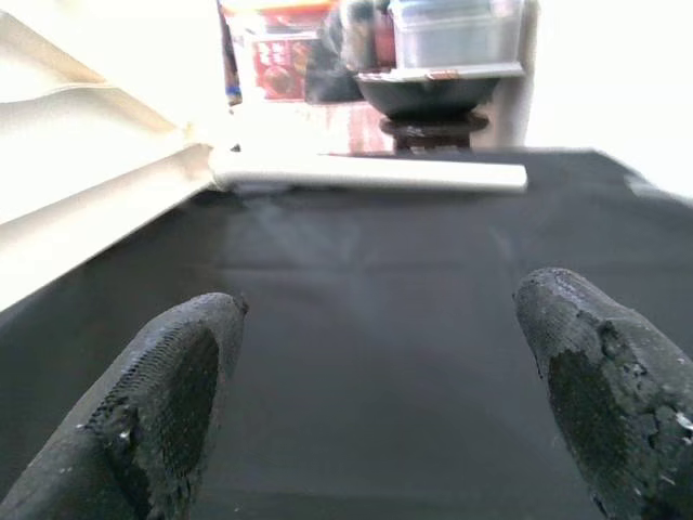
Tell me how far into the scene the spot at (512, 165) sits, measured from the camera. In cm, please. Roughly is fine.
61 cm
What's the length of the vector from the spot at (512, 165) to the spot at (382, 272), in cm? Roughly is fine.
33 cm
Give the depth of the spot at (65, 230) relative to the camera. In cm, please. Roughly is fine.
37 cm
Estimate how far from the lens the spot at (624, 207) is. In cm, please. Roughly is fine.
46 cm
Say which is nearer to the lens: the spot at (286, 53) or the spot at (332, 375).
the spot at (332, 375)
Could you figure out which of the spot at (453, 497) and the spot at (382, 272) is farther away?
the spot at (382, 272)
